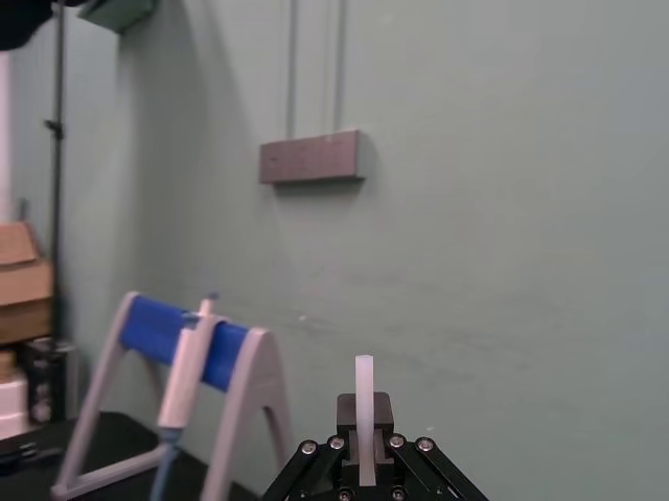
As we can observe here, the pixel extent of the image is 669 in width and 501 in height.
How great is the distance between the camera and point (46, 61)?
175.4 centimetres

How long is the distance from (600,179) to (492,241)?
0.165m

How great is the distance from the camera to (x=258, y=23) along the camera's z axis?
3.136ft

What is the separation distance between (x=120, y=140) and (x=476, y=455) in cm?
137.7

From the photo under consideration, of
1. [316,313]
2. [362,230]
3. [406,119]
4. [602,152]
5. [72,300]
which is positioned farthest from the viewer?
[72,300]

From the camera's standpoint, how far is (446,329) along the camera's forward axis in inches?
26.92

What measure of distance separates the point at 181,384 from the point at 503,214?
0.503 meters

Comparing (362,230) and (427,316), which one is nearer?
(427,316)

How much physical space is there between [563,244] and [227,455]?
50.9 cm

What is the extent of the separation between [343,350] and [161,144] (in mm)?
841

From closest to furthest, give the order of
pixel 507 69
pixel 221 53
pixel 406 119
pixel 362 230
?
1. pixel 507 69
2. pixel 406 119
3. pixel 362 230
4. pixel 221 53

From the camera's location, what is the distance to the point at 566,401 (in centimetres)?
57.7

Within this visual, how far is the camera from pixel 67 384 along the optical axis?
1.459m

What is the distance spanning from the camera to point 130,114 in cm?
132.1

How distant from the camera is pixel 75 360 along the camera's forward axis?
1498 mm

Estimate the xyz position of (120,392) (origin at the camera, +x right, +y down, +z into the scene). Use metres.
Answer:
(-0.767, 0.479, 1.437)

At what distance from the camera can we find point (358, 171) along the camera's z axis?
0.758 m

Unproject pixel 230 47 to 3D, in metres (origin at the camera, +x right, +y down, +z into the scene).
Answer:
(-0.269, -0.523, 1.017)

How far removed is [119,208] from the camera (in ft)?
4.471

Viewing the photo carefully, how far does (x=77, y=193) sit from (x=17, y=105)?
33.27 inches

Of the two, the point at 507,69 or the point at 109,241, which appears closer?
the point at 507,69

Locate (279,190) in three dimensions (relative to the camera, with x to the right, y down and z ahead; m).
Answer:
(-0.131, -0.148, 0.915)

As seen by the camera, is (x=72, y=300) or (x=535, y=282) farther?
(x=72, y=300)
